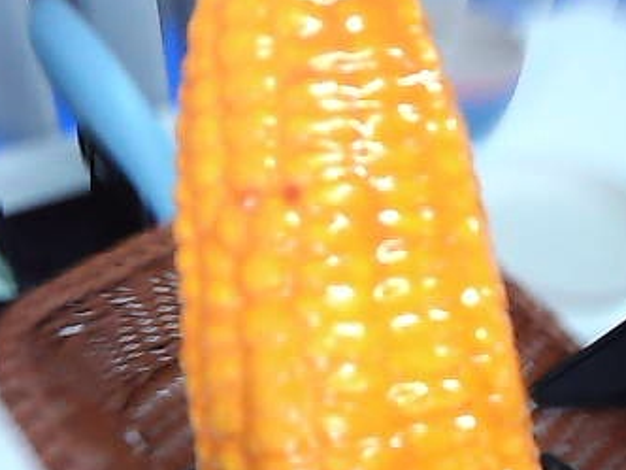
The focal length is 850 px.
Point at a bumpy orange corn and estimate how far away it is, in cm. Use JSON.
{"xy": [359, 350], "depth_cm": 9.7}
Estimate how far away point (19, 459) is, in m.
0.537
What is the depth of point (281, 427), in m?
0.097
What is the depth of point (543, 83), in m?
0.992
